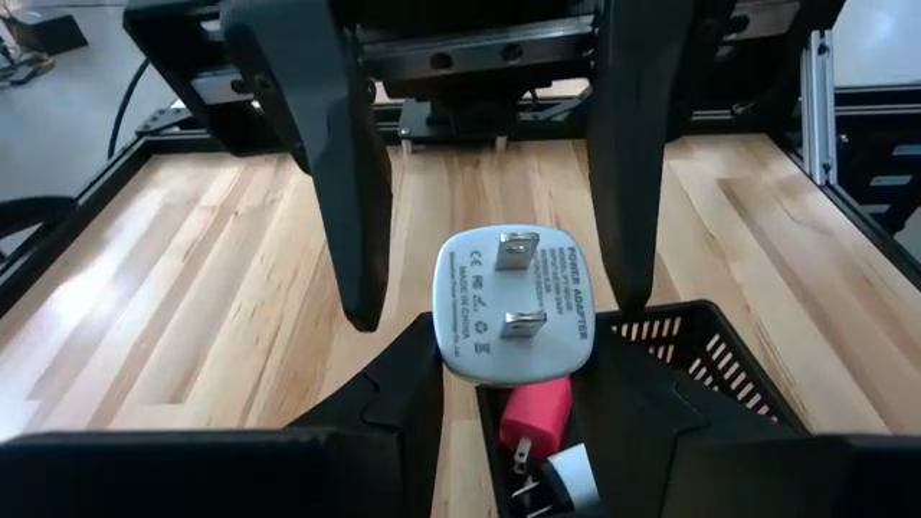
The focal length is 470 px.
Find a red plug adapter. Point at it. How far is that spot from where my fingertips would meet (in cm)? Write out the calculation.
Where the fingertips would meet: pixel (506, 344), depth: about 11.0 cm
Red plug adapter: pixel (536, 416), depth: about 26.2 cm
Ahead = object depth - fingertip depth = 26.2 - 11.0 = 15.2 cm
Right of the fingertips: about 3.1 cm
Down from the fingertips: about 6.7 cm
Straight-line distance = sqrt(ahead^2 + right^2 + down^2) = sqrt(15.2^2 + 3.1^2 + 6.7^2) = 16.9 cm
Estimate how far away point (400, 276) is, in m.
0.401
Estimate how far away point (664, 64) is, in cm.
10.3
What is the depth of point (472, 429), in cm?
29.8
